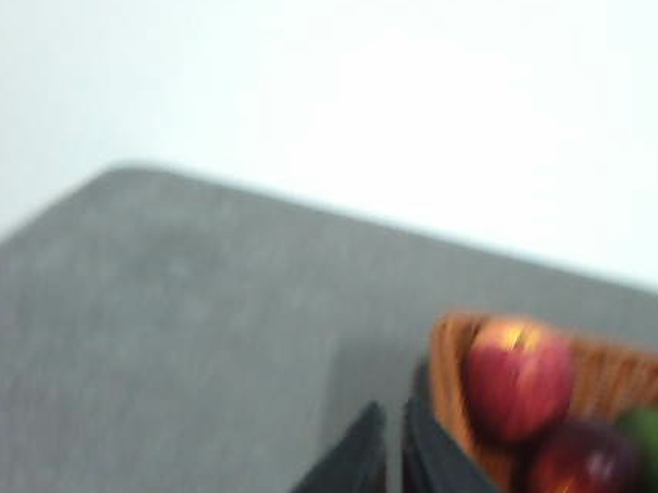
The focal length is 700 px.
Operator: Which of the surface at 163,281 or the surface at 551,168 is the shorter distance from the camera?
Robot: surface at 163,281
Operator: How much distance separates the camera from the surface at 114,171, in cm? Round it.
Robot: 77
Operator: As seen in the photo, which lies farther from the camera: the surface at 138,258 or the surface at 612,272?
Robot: surface at 612,272
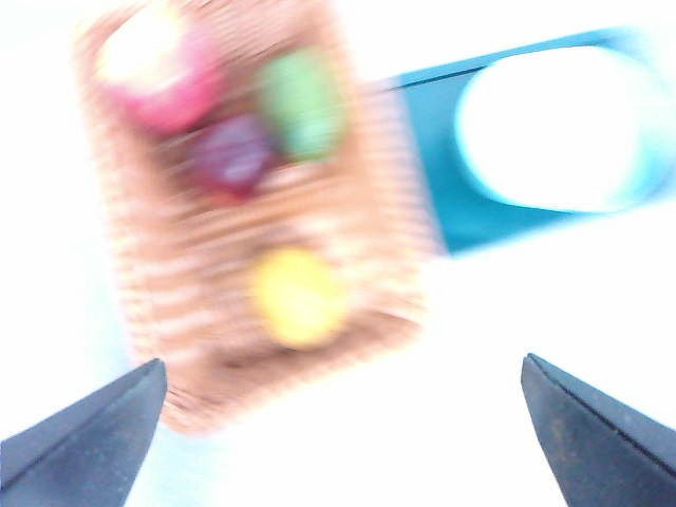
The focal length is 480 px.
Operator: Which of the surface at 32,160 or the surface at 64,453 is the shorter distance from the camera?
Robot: surface at 64,453
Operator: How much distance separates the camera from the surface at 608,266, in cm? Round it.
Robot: 42
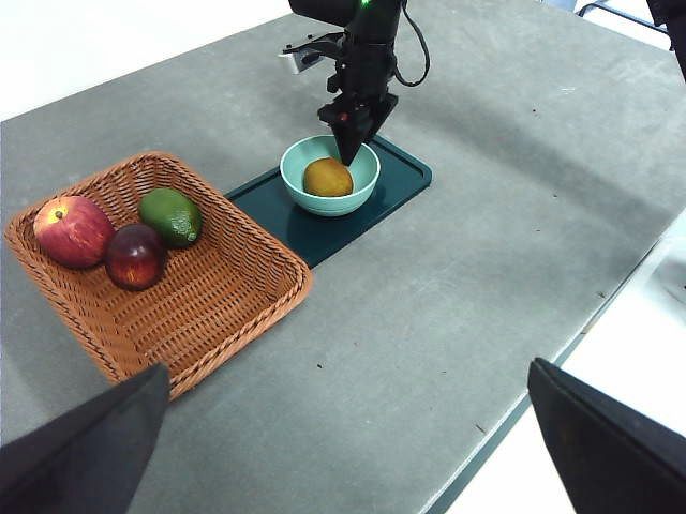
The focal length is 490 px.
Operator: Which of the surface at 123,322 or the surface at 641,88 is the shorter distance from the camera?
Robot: surface at 123,322
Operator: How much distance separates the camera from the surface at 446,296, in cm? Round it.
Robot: 54
